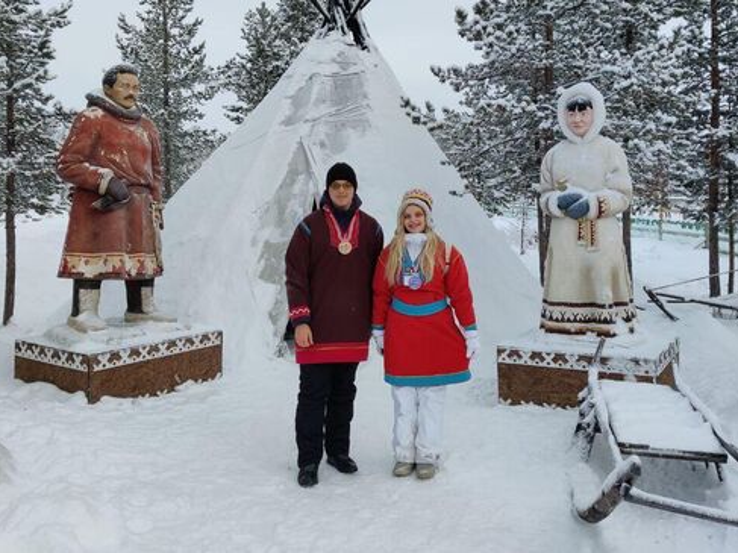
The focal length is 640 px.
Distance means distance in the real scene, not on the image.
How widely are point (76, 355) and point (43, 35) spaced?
10560mm

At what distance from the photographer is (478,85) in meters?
9.49

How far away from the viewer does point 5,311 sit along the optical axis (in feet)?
42.4

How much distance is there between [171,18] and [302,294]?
18939 millimetres

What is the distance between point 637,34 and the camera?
12336 mm

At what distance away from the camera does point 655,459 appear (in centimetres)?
378

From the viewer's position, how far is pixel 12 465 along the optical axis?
331 centimetres

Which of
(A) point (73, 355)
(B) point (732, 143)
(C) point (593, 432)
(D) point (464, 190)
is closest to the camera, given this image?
(C) point (593, 432)

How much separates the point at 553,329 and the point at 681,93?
9.09m

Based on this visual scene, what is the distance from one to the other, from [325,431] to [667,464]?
2.05 metres

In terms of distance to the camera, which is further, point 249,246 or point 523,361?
point 249,246

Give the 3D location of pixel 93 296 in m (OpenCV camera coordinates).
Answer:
(-2.31, 0.17, 5.49)

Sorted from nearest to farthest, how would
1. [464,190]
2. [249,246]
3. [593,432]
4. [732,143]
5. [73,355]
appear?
[593,432]
[73,355]
[249,246]
[464,190]
[732,143]

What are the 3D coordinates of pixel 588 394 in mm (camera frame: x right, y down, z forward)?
(1404, 755, 4071)

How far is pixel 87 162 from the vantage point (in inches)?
208

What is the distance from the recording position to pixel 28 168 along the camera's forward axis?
12.8 metres

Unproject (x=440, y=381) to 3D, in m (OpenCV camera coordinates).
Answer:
(0.40, 0.58, 3.57)

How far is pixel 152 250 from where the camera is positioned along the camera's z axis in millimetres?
5729

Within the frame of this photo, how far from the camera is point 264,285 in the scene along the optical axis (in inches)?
277

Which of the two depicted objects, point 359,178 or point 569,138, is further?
point 359,178

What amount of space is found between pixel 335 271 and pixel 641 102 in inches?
303

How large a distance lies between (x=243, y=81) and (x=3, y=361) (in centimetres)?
1281

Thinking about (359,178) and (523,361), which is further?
(359,178)
